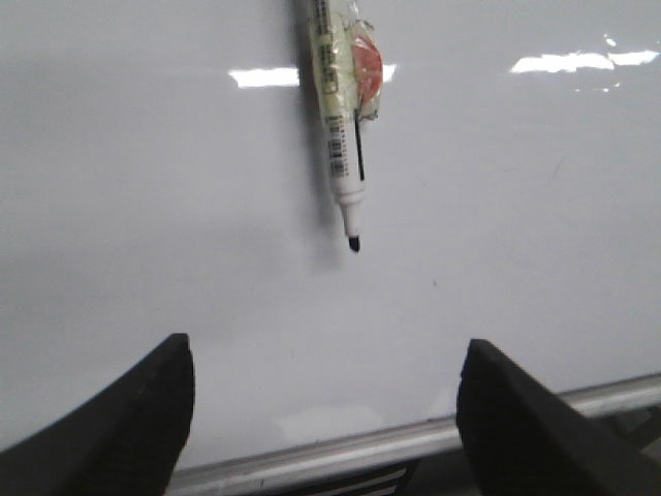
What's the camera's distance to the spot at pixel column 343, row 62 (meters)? 0.195
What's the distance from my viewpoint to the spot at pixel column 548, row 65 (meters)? 0.239
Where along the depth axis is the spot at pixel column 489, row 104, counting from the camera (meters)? 0.236
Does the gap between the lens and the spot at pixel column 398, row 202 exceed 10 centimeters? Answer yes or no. yes
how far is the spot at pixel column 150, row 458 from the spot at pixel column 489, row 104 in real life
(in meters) 0.205
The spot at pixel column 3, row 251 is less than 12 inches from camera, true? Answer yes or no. yes
